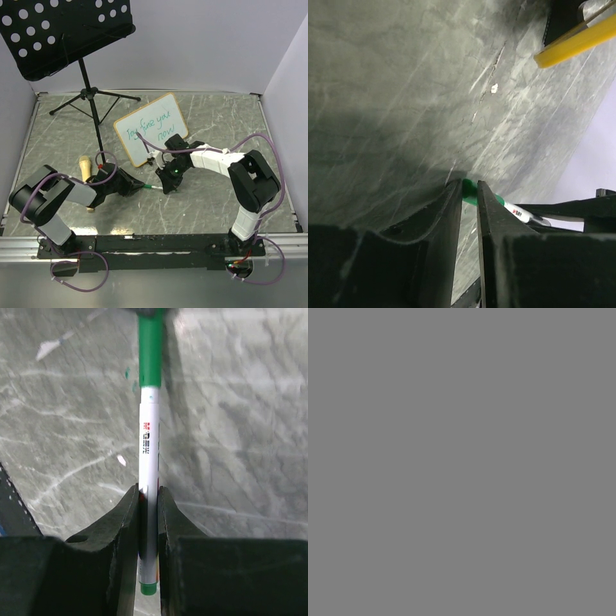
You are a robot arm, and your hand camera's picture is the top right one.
Prompt: How much further along its pointing direction must the tool tip go to reach the level of the white barrel at (522, 214)?
Response: About 1.4 centimeters.

Prompt: In image terms, is the white barrel at (522, 214) left of the end effector?
Response: No.

Prompt: Is the yellow bar at (607, 26) less than 6 centimeters away from the gripper tips or not?
Response: No.

